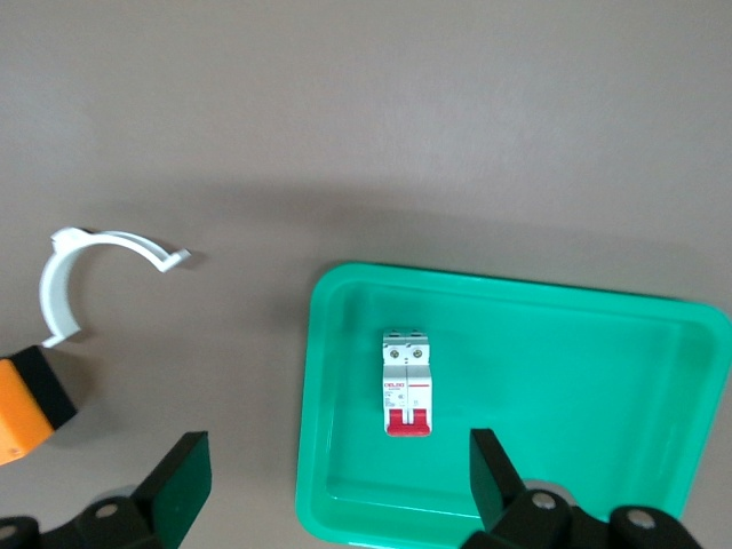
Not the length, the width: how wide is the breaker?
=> 3.5 centimeters
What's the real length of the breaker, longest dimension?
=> 7.6 centimeters
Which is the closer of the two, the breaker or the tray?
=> the breaker
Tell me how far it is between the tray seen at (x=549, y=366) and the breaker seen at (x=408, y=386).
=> 13.6 centimeters
